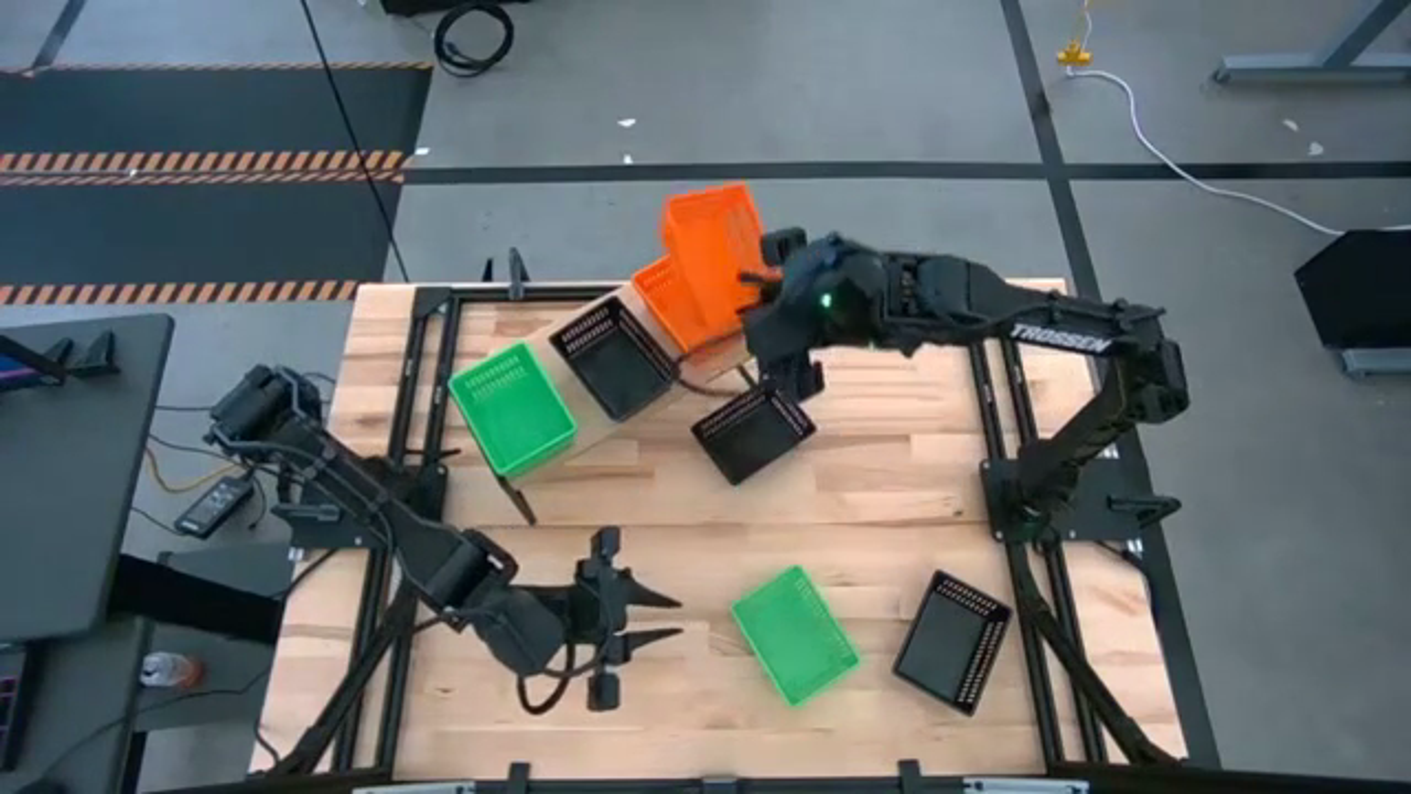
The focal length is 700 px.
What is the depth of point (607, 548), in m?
0.727
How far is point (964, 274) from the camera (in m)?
0.616
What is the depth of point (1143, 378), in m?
0.650
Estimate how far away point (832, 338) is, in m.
0.687
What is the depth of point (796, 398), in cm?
74.7
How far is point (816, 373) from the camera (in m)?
0.762
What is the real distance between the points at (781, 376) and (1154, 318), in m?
0.339
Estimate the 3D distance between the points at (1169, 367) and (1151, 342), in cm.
7.9
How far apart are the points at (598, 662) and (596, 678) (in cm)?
2.5
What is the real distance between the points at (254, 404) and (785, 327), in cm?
51.4
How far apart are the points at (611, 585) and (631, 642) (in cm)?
8.0
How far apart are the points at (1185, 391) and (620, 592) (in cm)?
57.0
